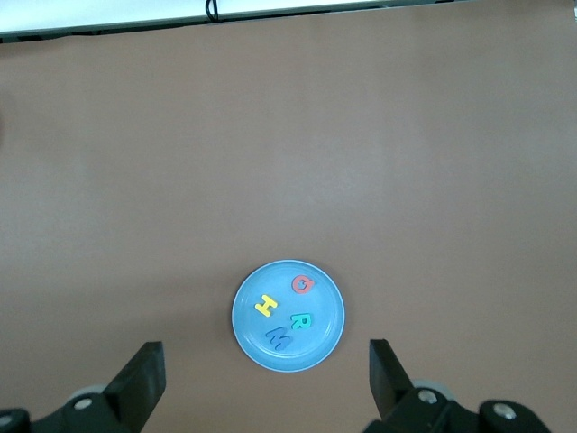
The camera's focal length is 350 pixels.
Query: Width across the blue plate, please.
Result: 19.8 cm
